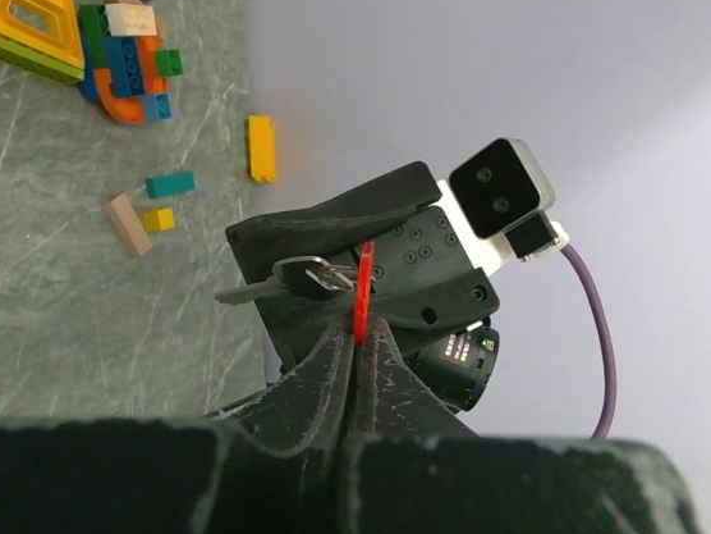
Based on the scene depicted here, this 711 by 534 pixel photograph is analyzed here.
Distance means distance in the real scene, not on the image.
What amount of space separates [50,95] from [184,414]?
0.422m

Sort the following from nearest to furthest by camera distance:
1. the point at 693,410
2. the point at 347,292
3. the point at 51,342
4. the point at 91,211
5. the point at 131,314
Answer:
the point at 347,292, the point at 51,342, the point at 91,211, the point at 131,314, the point at 693,410

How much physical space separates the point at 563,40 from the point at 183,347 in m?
0.669

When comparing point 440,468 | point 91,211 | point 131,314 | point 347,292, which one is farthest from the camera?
point 131,314

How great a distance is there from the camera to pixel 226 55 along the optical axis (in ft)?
2.827

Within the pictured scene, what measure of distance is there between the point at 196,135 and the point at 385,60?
0.308 m

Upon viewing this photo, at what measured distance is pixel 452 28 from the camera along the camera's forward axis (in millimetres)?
803

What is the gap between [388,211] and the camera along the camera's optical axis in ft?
0.813

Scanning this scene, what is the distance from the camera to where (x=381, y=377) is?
0.317ft

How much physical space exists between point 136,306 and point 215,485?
702 mm

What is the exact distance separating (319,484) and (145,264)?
699 mm

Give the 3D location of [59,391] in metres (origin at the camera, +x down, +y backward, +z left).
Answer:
(0.129, -0.592, 0.308)

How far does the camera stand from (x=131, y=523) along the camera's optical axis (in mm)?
31

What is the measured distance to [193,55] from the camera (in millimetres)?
794

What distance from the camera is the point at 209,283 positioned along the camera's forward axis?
0.806m

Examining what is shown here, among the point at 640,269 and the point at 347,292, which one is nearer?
the point at 347,292

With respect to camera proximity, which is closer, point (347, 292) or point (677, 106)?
point (347, 292)

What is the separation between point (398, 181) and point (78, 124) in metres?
0.503

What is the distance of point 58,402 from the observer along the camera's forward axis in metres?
0.590

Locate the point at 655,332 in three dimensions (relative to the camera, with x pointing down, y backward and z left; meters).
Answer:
(0.090, -0.733, -0.412)

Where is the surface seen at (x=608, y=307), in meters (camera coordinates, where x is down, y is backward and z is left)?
(0.057, -0.754, -0.354)

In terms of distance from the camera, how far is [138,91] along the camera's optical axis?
62.9 centimetres

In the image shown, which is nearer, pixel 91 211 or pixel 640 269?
pixel 91 211
